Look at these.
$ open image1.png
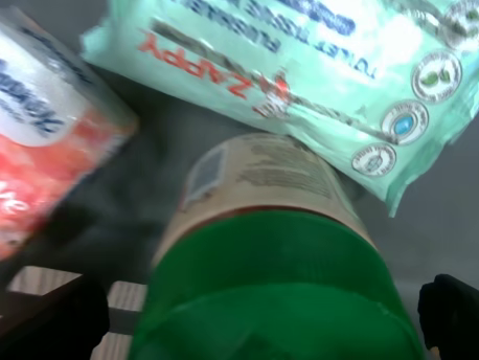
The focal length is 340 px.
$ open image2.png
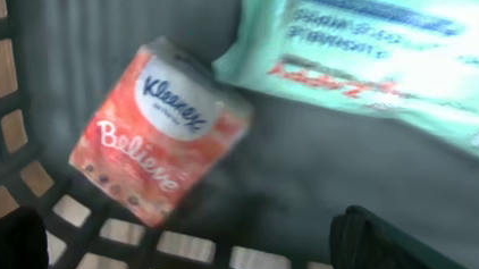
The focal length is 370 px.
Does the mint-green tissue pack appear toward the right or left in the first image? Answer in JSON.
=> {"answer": "right"}
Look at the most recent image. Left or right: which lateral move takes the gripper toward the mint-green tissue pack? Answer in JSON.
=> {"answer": "right"}
